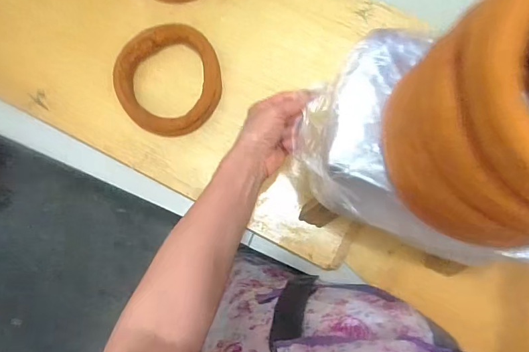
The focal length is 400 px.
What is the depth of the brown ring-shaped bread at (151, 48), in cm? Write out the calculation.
Edges: (168, 24), (168, 137)
Actual size ≈ 17.1 cm
Apparent size = 137 − 24 = 113 px
Depth = focal length × actual size ÷ apparent size = 400 × 17.1 ÷ 113 = 60.5 cm
